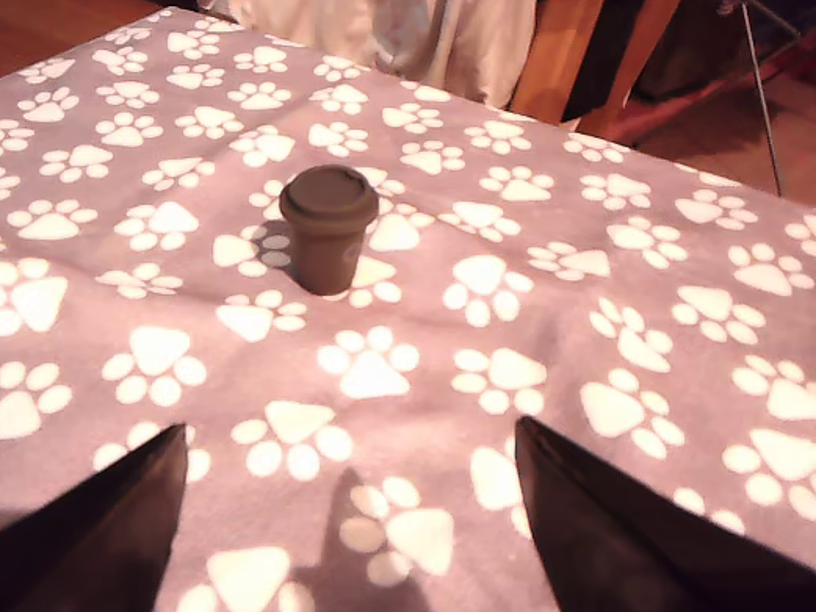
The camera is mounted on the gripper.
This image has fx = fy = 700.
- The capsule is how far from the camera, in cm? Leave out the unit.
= 23.9
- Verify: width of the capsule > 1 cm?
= Yes.
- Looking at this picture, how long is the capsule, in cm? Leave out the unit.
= 4.7
